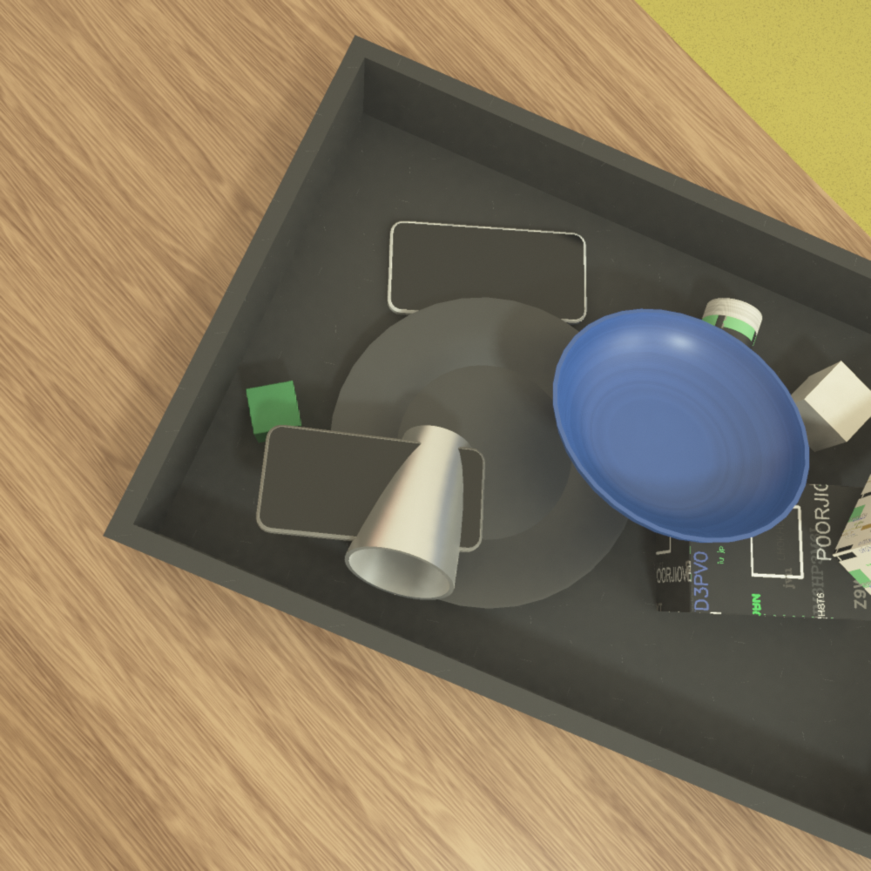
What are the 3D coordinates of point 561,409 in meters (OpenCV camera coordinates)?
(0.084, -0.017, 0.561)

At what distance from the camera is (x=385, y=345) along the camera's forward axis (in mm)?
631

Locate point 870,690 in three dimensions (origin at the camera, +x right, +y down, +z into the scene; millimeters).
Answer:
(332, 194, 637)

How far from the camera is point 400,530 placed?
53.2cm

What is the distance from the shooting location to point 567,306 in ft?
2.174

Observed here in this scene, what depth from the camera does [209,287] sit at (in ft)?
2.121

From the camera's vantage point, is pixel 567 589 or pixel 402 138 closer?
pixel 567 589

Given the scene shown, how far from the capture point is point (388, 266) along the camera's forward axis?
662mm

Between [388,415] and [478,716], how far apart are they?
0.230 meters

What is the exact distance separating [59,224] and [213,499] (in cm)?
24.7

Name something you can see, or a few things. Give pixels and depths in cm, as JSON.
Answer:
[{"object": "cup", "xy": [415, 522], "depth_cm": 53.7}, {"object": "block", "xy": [273, 408], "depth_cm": 59.7}]

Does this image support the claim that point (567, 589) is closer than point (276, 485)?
No

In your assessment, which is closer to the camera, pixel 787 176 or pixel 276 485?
pixel 276 485

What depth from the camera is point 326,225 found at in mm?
663

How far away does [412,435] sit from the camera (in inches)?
23.14

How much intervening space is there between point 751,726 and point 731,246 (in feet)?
1.204

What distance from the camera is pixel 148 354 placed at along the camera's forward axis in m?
0.632

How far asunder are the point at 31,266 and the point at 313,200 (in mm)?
219
